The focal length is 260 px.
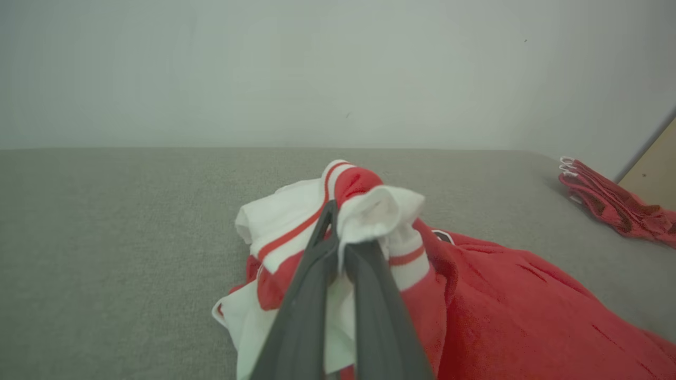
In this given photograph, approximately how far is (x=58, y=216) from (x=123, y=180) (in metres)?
0.058

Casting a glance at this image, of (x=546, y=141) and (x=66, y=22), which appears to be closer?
(x=66, y=22)

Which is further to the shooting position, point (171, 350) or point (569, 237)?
point (569, 237)

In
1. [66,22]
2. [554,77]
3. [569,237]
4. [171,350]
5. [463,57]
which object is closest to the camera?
[171,350]

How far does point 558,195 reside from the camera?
35.8 centimetres

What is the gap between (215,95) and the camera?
0.454 m

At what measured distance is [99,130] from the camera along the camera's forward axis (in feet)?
1.428

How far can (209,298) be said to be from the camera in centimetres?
16.3

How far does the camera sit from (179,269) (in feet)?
0.569

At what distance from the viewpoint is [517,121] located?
670 mm

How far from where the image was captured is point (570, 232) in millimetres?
287

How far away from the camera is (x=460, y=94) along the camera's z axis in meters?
0.580

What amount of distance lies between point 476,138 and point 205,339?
72.9 cm

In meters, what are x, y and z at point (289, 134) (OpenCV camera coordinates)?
(-0.102, -0.141, 0.537)

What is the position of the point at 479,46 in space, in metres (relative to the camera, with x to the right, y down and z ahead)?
(0.294, -0.326, 0.523)

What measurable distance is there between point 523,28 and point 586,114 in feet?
1.323

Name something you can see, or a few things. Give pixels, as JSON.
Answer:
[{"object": "garment", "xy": [475, 300]}]

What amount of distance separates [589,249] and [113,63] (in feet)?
2.281
